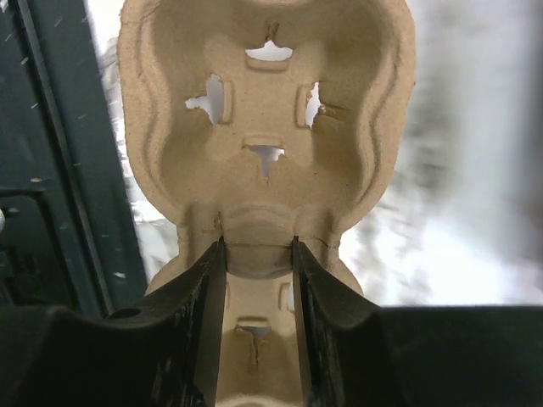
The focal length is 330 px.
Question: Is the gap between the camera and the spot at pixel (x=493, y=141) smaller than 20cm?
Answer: No.

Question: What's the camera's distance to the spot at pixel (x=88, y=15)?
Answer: Approx. 17.4cm.

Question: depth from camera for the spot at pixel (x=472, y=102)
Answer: Approx. 22.8cm.

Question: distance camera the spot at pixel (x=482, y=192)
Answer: Approx. 25.5cm.

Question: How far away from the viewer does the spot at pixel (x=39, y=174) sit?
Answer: Approx. 19.6cm.

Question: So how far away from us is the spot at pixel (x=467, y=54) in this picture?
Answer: Approx. 21.6cm.

